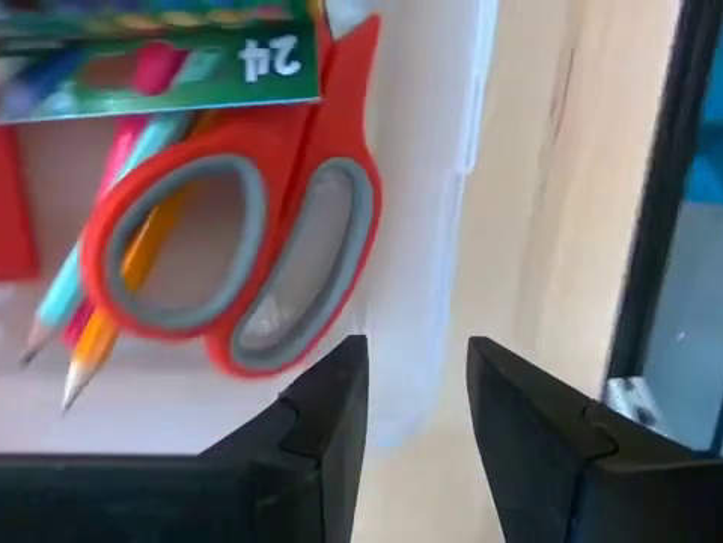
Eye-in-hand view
Does the gap between the lens and the crayon pack at (154, 68) exceed 200 mm?
No.

please estimate depth for pixel (261, 332)
144 mm.

Find the depth of pixel (378, 263).
156 mm.

